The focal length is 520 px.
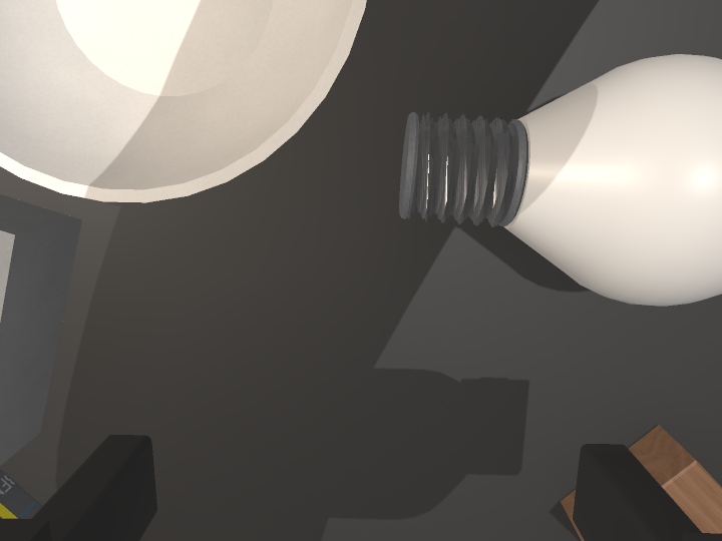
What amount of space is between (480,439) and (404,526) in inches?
1.63

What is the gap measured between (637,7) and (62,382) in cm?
20.6

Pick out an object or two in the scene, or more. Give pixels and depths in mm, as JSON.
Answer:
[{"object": "bulb", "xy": [594, 178], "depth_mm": 104}]

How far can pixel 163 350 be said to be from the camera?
167mm

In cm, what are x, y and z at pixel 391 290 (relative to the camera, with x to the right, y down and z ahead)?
(0.9, 0.6, 16.1)

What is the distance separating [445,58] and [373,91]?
2.2 centimetres

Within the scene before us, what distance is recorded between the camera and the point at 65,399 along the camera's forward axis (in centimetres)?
17.2

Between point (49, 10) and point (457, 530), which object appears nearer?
point (49, 10)

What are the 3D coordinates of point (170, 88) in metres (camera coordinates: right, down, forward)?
(-0.053, -0.051, 0.146)

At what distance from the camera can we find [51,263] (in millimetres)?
150

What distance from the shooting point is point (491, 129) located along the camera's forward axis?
0.383 ft

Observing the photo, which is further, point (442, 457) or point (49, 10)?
point (442, 457)

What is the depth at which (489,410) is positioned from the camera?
0.169 meters

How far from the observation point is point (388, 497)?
177mm

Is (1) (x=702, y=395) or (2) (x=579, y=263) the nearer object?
(2) (x=579, y=263)

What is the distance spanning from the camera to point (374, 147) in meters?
0.152

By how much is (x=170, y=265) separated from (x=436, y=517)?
4.80 inches

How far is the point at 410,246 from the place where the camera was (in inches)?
6.21
